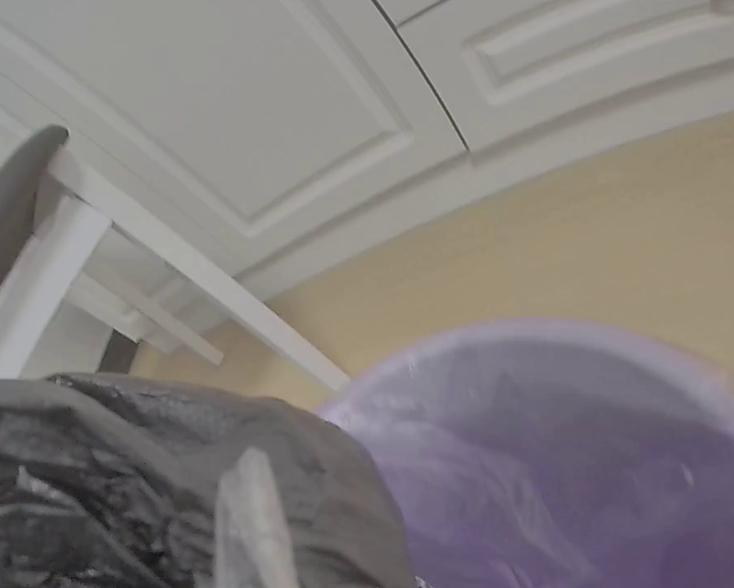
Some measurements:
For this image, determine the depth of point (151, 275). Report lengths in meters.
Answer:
Depth: 0.758m.
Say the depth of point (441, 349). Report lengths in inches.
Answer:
About 7.3in.
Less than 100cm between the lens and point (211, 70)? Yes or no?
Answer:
Yes.
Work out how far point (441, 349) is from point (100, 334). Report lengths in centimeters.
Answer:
Looks like 113.0cm.
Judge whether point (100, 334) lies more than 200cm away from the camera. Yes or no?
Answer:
No.
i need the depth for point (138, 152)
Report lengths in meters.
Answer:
Roughly 0.566m.
